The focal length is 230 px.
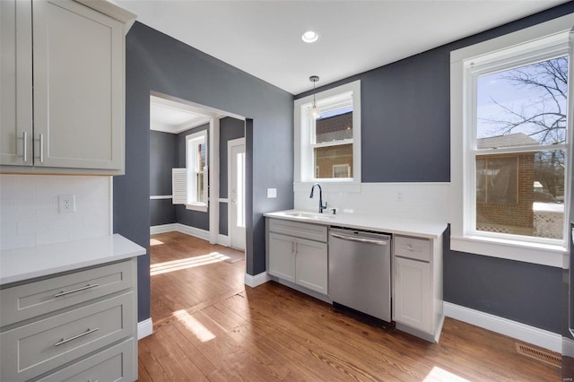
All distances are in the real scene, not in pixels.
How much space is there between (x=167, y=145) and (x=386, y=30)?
603 centimetres

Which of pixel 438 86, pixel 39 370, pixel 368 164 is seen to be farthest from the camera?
pixel 368 164

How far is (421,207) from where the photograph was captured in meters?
2.50

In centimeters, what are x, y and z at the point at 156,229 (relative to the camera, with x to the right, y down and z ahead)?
(-343, 100, 611)

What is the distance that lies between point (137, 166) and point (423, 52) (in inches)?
121

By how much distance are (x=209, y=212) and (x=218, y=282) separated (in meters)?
2.42

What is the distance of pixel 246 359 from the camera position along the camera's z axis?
1.77 metres

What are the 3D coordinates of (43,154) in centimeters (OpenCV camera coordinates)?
(-142, -21, 136)

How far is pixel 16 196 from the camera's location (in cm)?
154

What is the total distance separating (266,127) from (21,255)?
257 centimetres

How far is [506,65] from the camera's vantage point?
2.14 meters

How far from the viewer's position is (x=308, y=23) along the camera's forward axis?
205 centimetres

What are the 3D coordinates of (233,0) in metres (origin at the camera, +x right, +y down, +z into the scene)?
(-0.41, -1.47, 1.79)

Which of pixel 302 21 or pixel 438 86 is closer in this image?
pixel 302 21

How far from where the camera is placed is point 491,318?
2.11 metres

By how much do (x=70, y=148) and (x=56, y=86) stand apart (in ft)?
1.20

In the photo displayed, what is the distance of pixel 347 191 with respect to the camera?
3068 mm

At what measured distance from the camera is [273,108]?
3.30 m

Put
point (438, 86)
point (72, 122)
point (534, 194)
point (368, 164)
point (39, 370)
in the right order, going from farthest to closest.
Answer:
point (368, 164), point (438, 86), point (534, 194), point (72, 122), point (39, 370)

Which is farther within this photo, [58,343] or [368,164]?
[368,164]

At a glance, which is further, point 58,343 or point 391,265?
point 391,265

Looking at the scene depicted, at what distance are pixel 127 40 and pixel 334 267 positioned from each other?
2.79m

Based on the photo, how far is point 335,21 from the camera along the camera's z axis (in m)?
2.02
